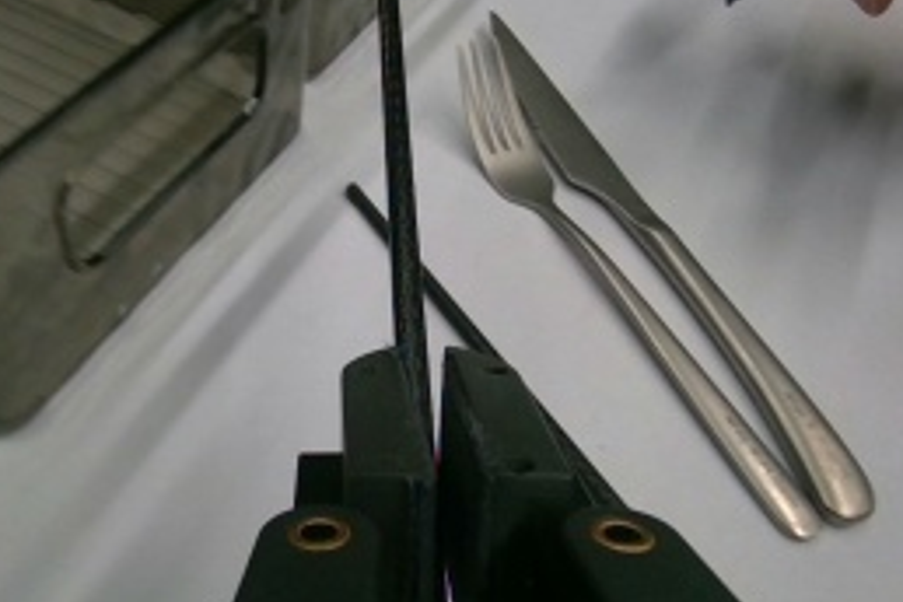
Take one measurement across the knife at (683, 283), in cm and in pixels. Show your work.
Physical size ≈ 21.2 cm
Edge pixels: (497, 42), (863, 516)
Apparent size = √((863 - 497)² + (516 - 42)²) = 599 px
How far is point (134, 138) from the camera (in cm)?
17.9
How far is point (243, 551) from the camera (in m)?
0.186
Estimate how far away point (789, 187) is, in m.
0.286
